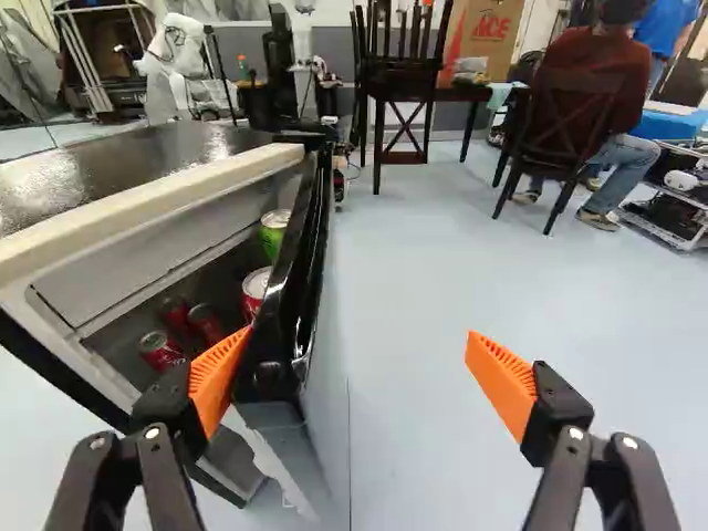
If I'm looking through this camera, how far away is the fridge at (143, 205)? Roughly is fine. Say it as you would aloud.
Twenty-eight centimetres.

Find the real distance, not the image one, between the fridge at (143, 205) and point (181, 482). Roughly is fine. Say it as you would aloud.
Thirty centimetres.

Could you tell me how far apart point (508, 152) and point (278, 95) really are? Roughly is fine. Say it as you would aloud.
Two hundred eleven centimetres.

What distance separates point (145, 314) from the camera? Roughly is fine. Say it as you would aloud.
Fifty-three centimetres.

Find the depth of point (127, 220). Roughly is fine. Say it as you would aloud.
Twenty-seven centimetres.

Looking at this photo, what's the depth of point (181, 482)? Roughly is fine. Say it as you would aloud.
Eight centimetres.

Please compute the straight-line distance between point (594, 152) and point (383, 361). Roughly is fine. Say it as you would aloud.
One hundred sixty-seven centimetres.

